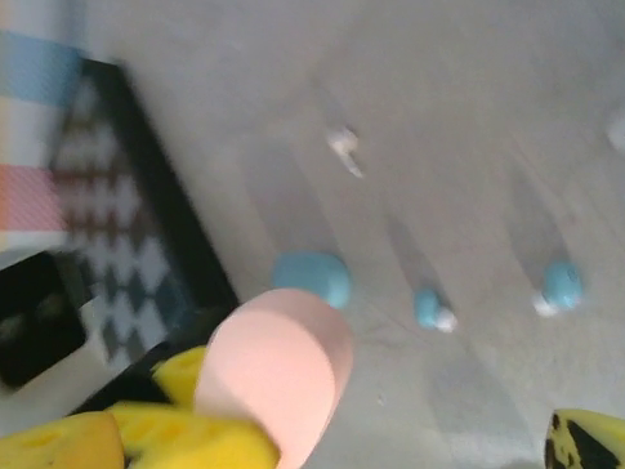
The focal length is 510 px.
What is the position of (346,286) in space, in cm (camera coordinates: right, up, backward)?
(2.2, -3.5, -33.4)

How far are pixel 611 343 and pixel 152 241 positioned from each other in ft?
1.182

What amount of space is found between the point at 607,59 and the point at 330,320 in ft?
0.624

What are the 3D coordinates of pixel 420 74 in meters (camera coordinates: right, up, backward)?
(0.065, 0.096, -0.302)

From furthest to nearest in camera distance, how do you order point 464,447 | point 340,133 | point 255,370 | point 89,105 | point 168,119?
1. point 89,105
2. point 168,119
3. point 340,133
4. point 464,447
5. point 255,370

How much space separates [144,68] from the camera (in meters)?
0.553

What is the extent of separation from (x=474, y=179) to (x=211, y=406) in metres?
0.192

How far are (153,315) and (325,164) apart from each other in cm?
21.3

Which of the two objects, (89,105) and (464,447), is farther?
(89,105)

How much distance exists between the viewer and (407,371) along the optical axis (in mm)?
307

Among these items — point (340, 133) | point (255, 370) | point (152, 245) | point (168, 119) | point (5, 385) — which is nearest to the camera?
point (255, 370)

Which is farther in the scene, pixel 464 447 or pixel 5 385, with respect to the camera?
pixel 464 447

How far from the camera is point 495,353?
267mm

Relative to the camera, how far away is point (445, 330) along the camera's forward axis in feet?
0.947

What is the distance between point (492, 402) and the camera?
0.878ft

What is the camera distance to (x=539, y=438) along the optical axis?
0.250 metres

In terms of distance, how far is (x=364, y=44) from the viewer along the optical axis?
33.4 cm

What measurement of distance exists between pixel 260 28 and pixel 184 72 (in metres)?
0.117

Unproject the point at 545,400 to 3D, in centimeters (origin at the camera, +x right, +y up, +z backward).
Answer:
(11.7, -8.3, -24.8)

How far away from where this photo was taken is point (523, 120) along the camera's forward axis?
25.8cm

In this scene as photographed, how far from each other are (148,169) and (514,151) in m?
0.342

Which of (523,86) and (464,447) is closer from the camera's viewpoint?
(523,86)

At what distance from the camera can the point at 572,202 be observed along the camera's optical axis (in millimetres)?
240
